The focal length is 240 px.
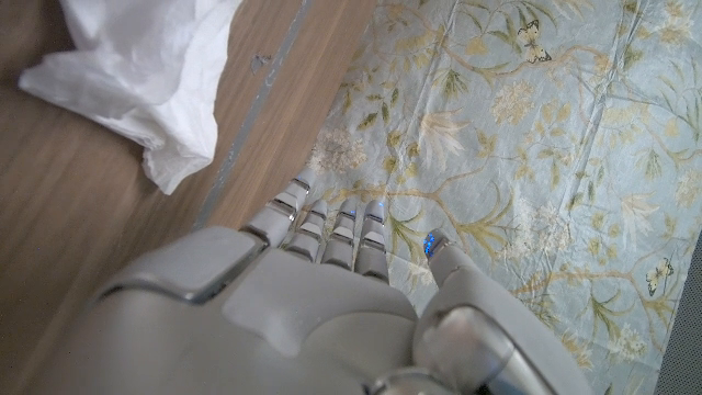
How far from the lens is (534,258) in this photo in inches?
18.72

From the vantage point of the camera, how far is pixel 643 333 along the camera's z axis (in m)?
0.507

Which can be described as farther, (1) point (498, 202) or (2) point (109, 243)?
(1) point (498, 202)

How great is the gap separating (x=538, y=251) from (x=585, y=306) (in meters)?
0.144

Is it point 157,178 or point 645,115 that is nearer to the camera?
point 157,178

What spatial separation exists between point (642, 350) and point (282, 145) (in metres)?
0.801

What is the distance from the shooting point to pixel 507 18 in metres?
0.494

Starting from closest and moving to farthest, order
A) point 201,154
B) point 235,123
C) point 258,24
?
point 201,154 < point 258,24 < point 235,123

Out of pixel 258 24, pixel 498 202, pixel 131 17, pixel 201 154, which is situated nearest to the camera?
pixel 131 17

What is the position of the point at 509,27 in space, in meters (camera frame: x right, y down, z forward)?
(0.310, -0.332, 0.491)

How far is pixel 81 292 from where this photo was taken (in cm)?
14.1

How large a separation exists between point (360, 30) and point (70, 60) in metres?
0.528

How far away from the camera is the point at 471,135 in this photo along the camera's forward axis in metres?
0.480

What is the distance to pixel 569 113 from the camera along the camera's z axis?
0.479 metres

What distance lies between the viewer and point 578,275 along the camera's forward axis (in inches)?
18.98

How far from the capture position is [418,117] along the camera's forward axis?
0.492 m

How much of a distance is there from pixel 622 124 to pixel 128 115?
74.9 centimetres

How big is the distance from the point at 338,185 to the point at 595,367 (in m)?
0.614

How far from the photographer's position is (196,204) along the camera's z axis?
21.3 cm

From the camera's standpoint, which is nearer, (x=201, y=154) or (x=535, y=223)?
(x=201, y=154)

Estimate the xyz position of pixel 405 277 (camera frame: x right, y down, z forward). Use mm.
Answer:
(98, 129, 479)

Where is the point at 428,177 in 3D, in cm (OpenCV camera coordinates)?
(14.5, -5.3, 48.4)

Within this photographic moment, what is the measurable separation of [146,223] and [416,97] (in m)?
0.476
